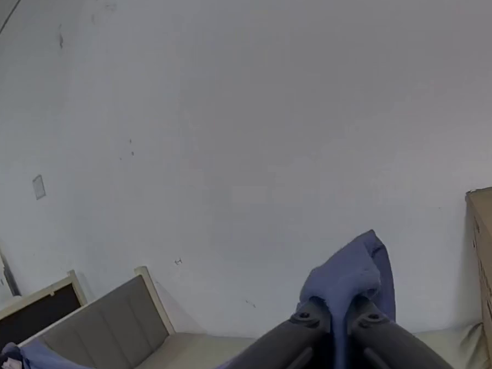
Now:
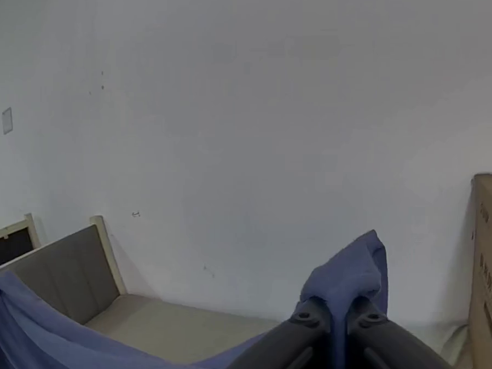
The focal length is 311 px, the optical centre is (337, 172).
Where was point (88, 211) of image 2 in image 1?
[131, 262]
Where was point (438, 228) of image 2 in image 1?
[442, 242]
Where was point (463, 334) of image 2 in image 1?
[477, 332]
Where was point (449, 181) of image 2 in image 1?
[445, 201]
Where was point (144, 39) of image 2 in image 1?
[165, 109]
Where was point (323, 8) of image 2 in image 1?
[318, 69]
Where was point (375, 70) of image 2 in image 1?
[369, 117]
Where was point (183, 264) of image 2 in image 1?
[226, 300]
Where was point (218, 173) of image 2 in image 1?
[248, 219]
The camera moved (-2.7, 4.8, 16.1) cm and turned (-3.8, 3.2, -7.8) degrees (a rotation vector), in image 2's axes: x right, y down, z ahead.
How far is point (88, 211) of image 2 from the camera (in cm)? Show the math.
In image 1: (131, 262)
Lens distortion: too large to triangulate
Depth by eye ~ 118.6 cm
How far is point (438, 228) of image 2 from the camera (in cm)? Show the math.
In image 1: (442, 242)
Lens distortion: too large to triangulate
Depth by eye ~ 85.4 cm
